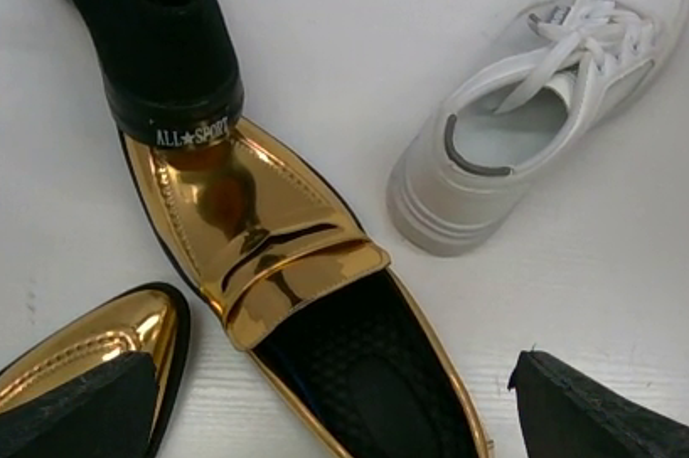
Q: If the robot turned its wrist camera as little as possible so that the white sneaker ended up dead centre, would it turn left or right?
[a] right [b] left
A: [a]
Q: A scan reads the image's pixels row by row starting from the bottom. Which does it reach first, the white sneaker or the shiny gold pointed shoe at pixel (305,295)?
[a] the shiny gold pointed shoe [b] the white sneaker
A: [a]
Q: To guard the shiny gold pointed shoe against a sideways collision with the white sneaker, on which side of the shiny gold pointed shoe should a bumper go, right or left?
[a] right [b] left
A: [a]
